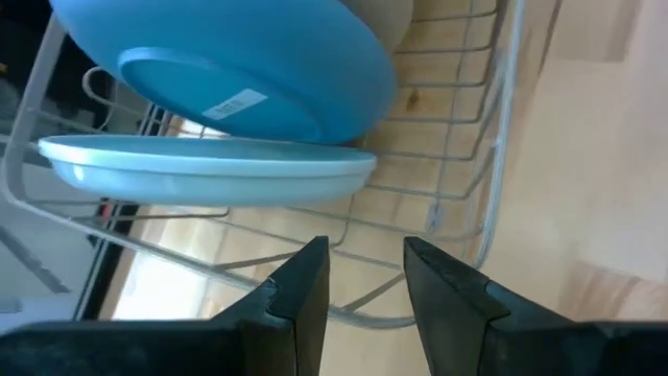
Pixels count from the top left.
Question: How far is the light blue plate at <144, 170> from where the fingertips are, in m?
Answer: Close to 0.087 metres.

